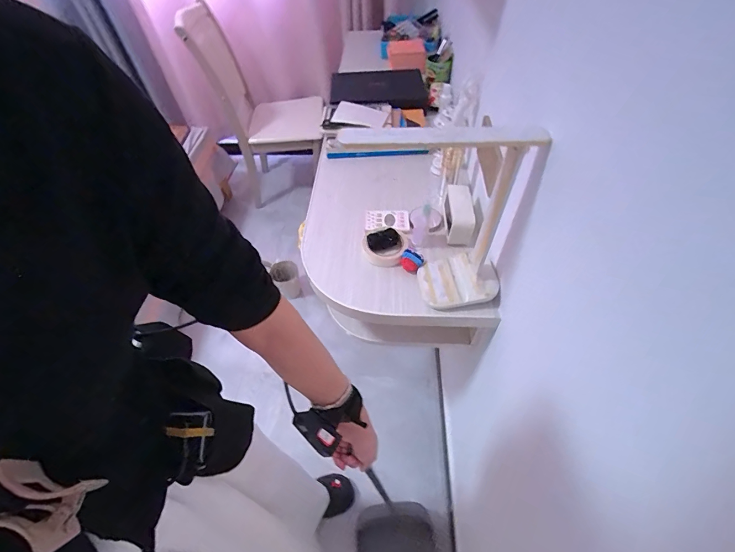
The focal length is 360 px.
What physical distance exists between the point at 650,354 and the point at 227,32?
214.6cm

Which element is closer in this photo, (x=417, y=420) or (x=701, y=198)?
(x=701, y=198)

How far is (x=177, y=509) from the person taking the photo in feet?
1.369

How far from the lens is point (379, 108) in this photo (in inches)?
40.55

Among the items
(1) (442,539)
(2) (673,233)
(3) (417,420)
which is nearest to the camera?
(2) (673,233)

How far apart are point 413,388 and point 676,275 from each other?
868 millimetres

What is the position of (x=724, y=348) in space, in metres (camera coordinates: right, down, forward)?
(0.584, 0.119, 0.585)

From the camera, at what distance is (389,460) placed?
115.3 cm

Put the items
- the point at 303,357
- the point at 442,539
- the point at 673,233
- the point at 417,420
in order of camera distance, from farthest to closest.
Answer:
the point at 417,420, the point at 442,539, the point at 673,233, the point at 303,357

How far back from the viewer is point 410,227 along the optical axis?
792 millimetres

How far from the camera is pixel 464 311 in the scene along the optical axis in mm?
658

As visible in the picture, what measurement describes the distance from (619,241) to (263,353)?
57.1 cm

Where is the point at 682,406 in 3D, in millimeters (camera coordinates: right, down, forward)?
(589, 245, 670)

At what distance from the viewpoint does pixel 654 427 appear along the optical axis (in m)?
0.713

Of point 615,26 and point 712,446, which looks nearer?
point 615,26

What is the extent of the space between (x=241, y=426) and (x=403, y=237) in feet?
1.562

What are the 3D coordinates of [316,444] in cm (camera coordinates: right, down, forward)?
(-6.6, 21.9, 46.5)

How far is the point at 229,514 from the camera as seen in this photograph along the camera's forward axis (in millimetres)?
527

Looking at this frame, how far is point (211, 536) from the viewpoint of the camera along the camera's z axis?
504 millimetres

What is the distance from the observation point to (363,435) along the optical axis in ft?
1.720

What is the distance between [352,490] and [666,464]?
0.820 m

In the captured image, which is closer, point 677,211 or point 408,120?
point 677,211

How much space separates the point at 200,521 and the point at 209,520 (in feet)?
0.071
